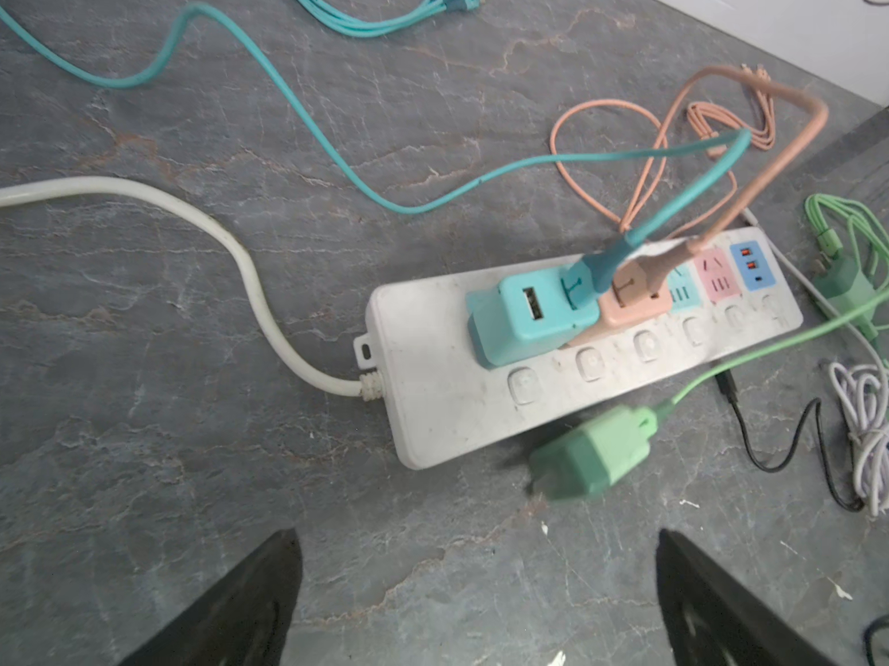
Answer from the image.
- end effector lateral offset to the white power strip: 1.0 centimeters left
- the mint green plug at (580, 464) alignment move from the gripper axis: 4.6 centimeters right and 4.4 centimeters down
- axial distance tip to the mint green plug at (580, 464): 6.8 centimeters
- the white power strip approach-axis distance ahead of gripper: 7.6 centimeters
